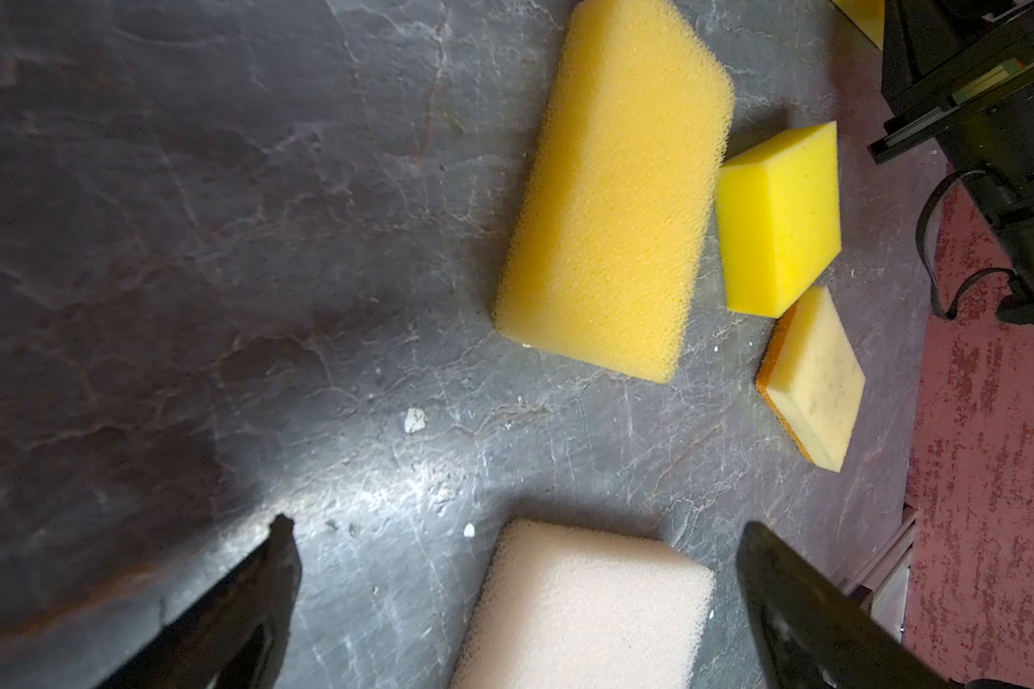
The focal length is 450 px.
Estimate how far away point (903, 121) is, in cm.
25.3
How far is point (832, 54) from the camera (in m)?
0.289
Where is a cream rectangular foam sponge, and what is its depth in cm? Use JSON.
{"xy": [592, 608], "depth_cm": 15.1}
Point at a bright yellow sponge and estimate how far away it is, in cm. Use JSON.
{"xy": [605, 246], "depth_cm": 13.8}
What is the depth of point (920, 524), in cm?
57.5
